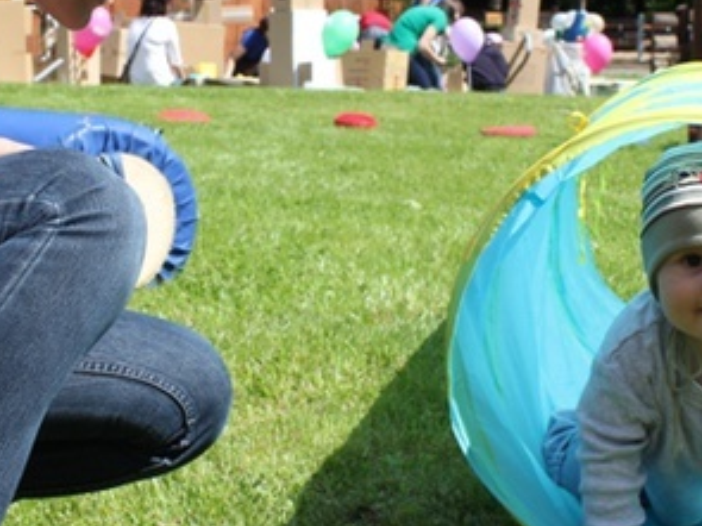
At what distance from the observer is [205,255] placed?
18.0 feet

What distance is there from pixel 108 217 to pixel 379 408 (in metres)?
1.80

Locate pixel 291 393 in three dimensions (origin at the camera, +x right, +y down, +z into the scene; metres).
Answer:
(-0.14, 0.29, 3.79)

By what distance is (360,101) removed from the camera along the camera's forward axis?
580 inches

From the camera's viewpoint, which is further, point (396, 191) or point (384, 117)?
point (384, 117)

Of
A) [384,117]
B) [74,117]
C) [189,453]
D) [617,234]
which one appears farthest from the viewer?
[384,117]

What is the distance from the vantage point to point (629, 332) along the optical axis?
278 cm

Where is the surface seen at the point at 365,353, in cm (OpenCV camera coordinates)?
(3, 22, 416)

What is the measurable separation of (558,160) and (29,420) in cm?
99

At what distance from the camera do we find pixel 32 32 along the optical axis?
1709 centimetres

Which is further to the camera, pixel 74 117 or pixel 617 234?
pixel 617 234

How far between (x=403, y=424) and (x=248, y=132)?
23.6 feet

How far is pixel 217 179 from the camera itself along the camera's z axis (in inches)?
303

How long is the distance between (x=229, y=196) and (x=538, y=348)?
12.1 ft

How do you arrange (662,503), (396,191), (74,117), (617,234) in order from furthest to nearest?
(396,191)
(617,234)
(74,117)
(662,503)

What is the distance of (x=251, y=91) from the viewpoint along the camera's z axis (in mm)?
15443

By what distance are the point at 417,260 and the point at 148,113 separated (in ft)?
22.8

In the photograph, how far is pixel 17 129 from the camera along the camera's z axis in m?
4.92

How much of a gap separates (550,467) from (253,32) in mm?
17306

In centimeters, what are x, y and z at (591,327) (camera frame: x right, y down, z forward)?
(54, 14, 385)

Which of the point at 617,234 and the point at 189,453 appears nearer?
the point at 189,453

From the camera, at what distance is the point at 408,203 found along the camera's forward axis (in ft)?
22.8

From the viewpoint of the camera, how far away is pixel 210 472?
10.4 ft
